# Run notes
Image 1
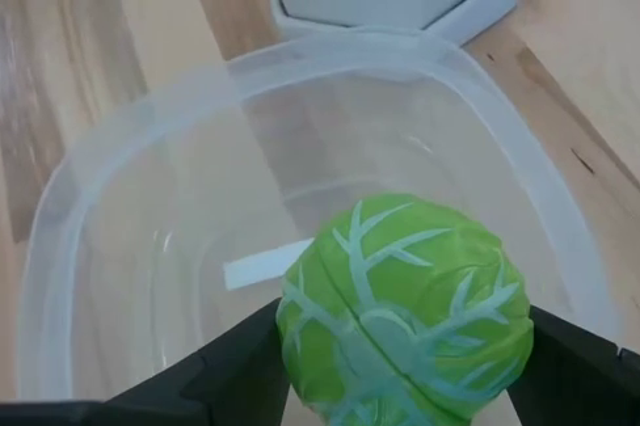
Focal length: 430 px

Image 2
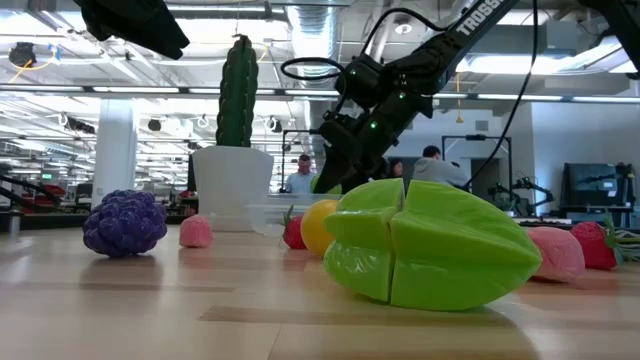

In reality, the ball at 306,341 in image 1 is five centimetres wide.
